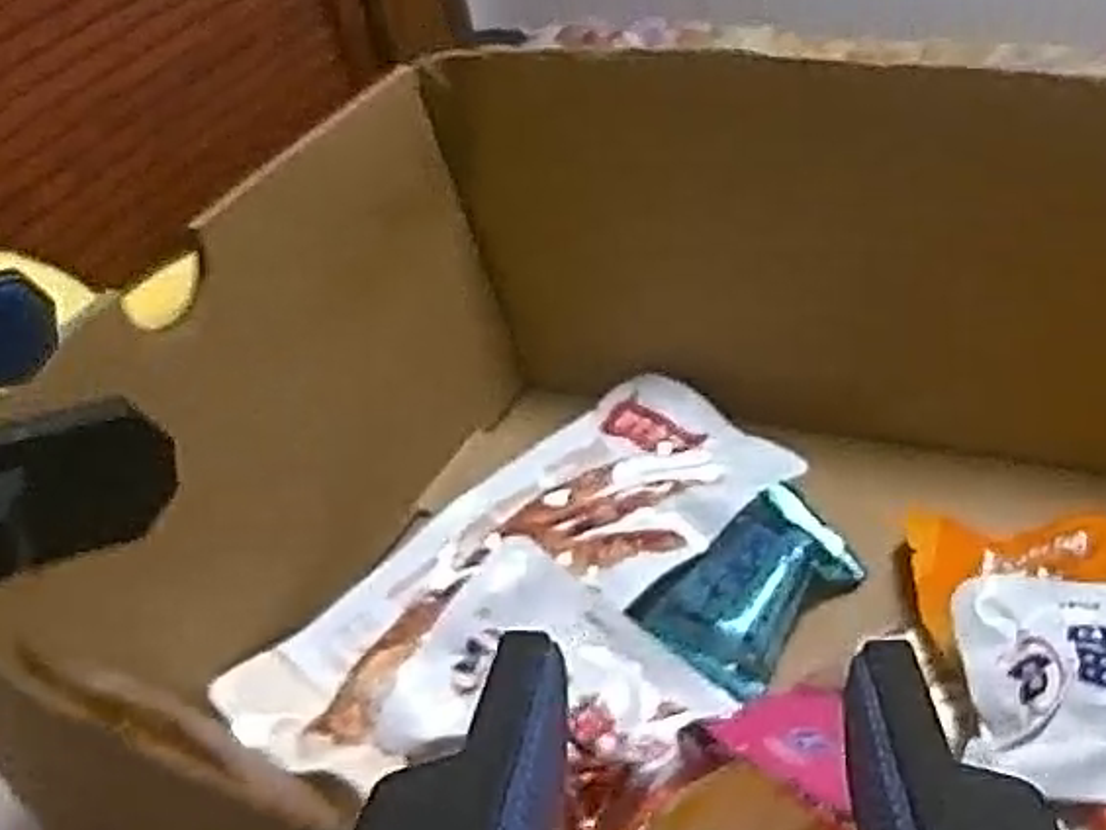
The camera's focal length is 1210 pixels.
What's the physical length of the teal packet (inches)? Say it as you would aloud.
two inches
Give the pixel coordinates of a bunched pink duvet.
not in view
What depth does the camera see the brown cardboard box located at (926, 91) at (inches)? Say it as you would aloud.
twelve inches
